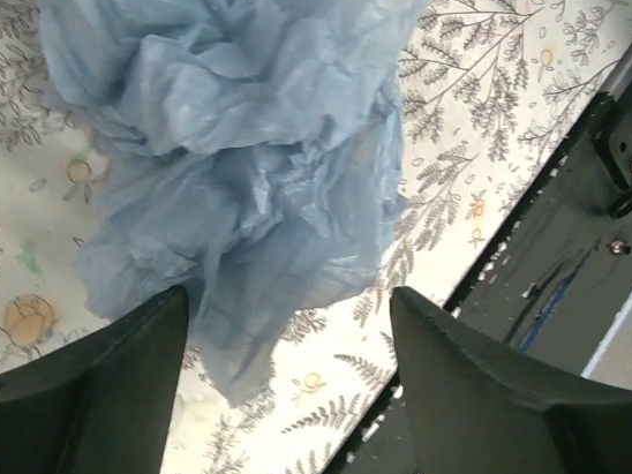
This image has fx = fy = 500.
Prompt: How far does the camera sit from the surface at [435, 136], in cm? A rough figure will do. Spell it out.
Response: twenty-five centimetres

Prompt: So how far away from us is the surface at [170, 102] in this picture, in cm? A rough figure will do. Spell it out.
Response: thirteen centimetres

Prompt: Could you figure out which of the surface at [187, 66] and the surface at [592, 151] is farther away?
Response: the surface at [592, 151]

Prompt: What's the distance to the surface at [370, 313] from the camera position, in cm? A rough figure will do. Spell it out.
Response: twenty-five centimetres

